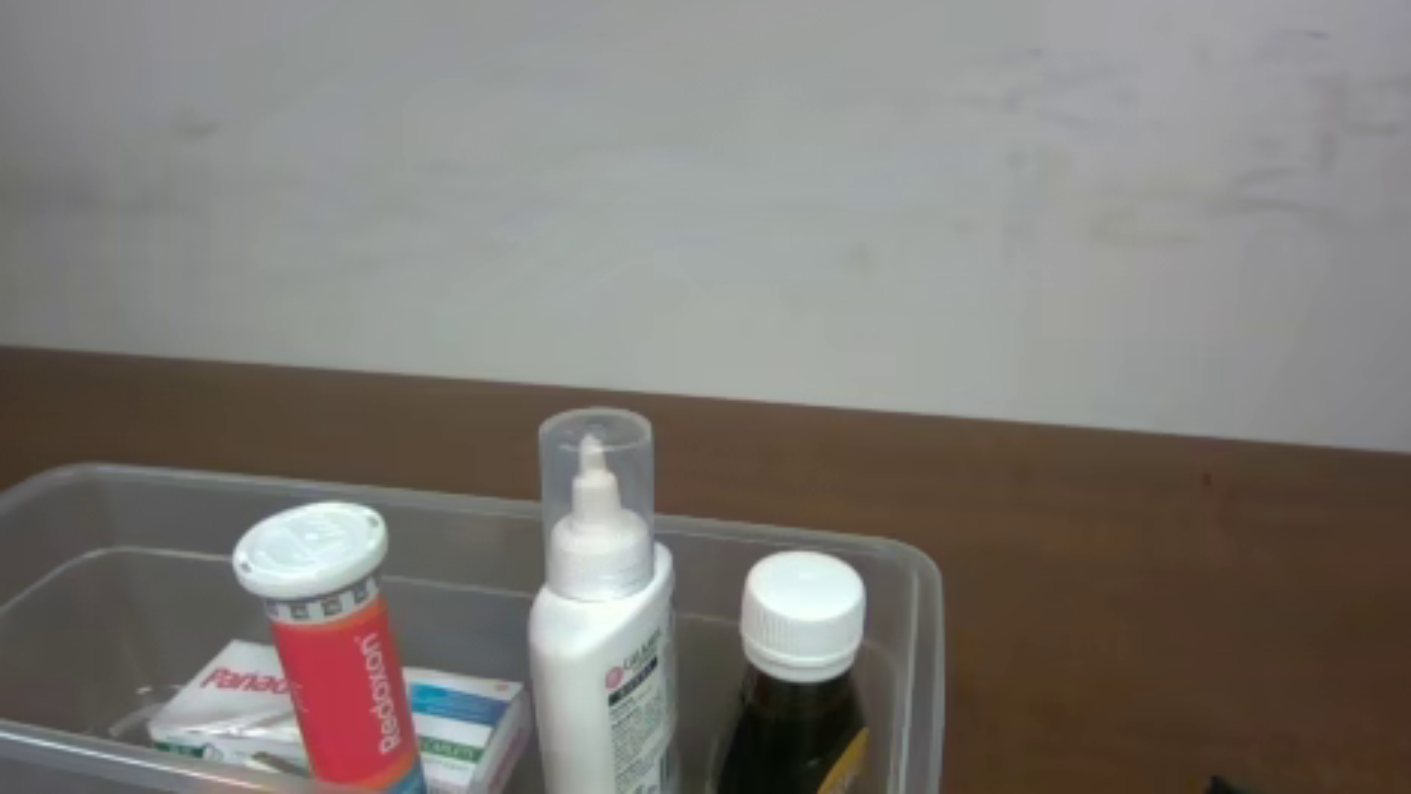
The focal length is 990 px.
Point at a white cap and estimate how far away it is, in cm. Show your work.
Location: (806, 589)
Endpoints: (803, 553), (803, 680)
Size in pixels = 680 - 553 = 127 px
Actual size ≈ 3.3 cm
Distance from the camera = focal length * actual size / size in pixels = 990 * 3.3 / 127 = 25.7 cm
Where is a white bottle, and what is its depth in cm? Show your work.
Location: (604, 607)
Endpoints: (532, 627), (671, 622)
Size in pixels = sqrt((671 - 532)^2 + (627 - 622)^2) = 139 px
Actual size ≈ 4.0 cm
Distance from the camera = focal length * actual size / size in pixels = 990 * 4.0 / 139 = 28.5 cm
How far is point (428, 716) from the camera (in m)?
0.33
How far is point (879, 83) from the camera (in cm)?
54.1
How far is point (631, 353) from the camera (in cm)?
65.8
